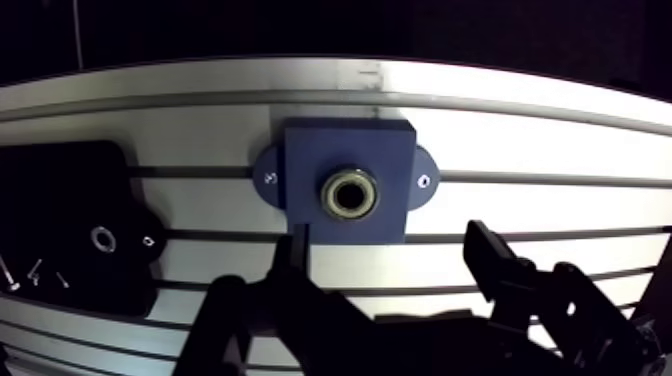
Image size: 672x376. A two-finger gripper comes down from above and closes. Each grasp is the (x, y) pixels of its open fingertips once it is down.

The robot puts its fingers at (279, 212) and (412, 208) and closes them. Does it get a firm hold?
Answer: Yes

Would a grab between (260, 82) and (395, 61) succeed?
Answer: No

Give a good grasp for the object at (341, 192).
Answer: [[275, 176], [416, 178]]

